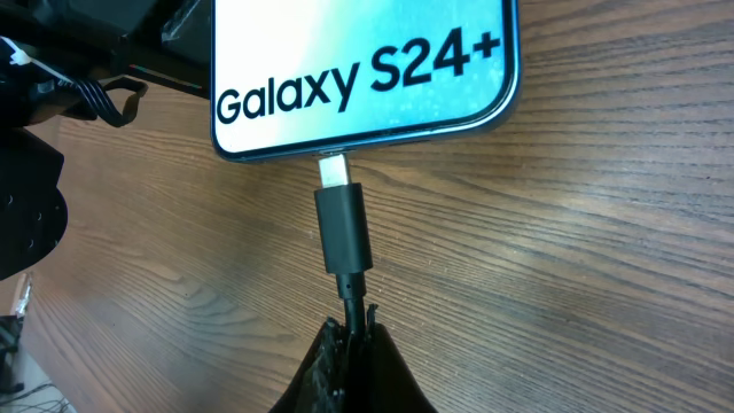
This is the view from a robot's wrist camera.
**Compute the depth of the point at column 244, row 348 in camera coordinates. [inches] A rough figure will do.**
Approximately 14 inches

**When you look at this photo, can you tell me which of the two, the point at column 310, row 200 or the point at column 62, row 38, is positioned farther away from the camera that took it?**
The point at column 310, row 200

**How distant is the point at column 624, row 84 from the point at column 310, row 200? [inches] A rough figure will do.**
Approximately 10 inches

